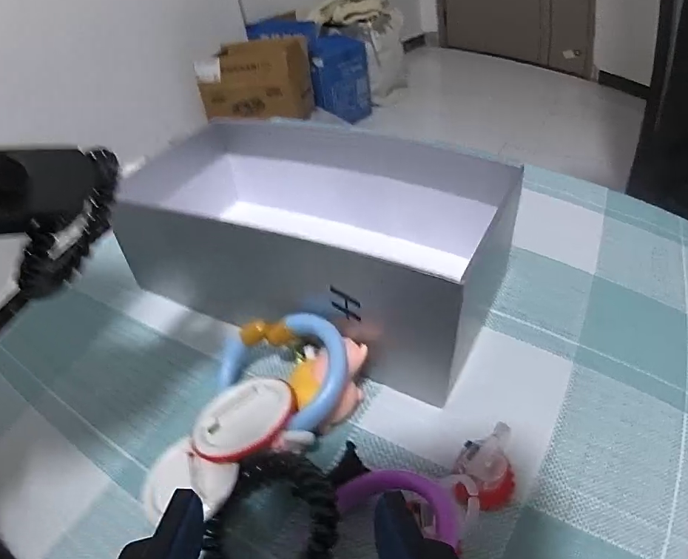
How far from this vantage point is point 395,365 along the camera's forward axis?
0.554ft

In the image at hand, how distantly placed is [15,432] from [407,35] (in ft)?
8.196

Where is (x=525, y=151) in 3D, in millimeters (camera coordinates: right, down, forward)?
(552, -413, 1285)

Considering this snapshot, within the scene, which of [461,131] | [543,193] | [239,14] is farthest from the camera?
[461,131]

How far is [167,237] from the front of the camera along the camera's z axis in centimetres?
19.4

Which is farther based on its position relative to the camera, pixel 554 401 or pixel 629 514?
pixel 554 401

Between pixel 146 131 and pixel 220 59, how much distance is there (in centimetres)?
26.9

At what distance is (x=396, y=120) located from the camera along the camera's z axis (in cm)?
146.3

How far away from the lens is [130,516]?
0.455 feet

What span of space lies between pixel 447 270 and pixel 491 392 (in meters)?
0.075

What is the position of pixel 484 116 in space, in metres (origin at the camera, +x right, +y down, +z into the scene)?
(0.495, -0.592, 1.493)

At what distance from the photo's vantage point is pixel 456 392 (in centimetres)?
17.6

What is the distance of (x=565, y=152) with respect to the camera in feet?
4.228

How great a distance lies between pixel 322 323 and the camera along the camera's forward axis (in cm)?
16.4

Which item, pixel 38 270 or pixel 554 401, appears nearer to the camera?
pixel 38 270

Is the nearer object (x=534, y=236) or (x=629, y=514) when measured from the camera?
(x=629, y=514)

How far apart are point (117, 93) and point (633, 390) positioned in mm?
1174

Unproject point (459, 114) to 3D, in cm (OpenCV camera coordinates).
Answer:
(40.7, -59.4, 150.3)

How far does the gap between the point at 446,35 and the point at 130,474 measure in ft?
8.772

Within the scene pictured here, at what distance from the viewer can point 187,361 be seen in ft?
0.647

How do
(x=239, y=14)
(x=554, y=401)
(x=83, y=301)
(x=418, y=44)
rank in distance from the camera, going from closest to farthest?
(x=554, y=401), (x=83, y=301), (x=239, y=14), (x=418, y=44)

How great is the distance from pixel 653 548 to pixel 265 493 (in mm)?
148

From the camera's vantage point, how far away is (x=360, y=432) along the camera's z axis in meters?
0.164
